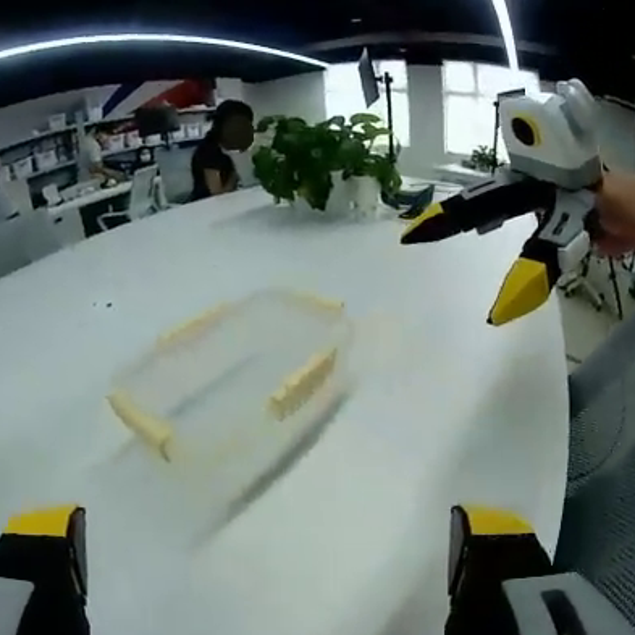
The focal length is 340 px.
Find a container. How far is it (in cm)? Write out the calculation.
Location: (222, 403)
Edges: (194, 318), (298, 453)
Span in pixels = √((298 - 194)² + (453 - 318)²) = 170 px
Physical span ≈ 13.6 cm
Distance from the camera = focal length · physical span / span in pixels = 340 · 13.6 / 170 = 27.2 cm
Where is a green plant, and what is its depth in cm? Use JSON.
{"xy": [294, 168], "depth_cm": 71.2}
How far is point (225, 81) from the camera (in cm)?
482.5
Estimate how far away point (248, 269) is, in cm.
54.7
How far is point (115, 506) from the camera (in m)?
0.205
